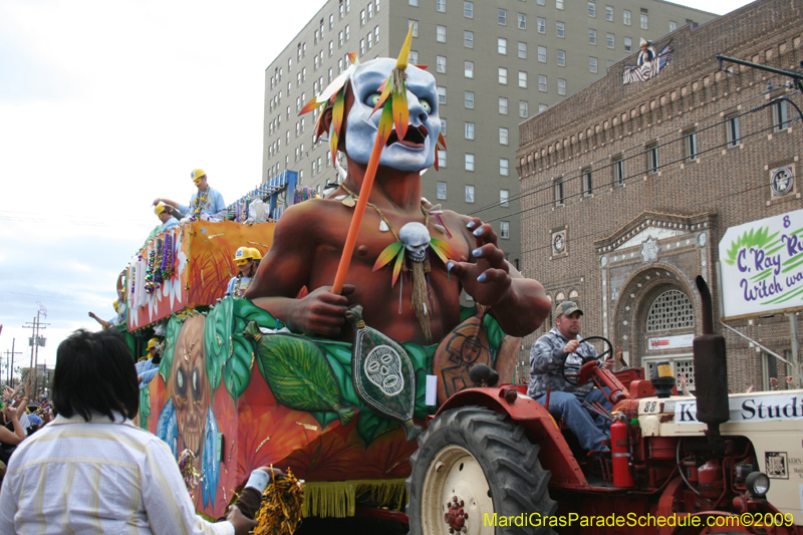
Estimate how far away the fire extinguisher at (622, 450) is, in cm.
375.0
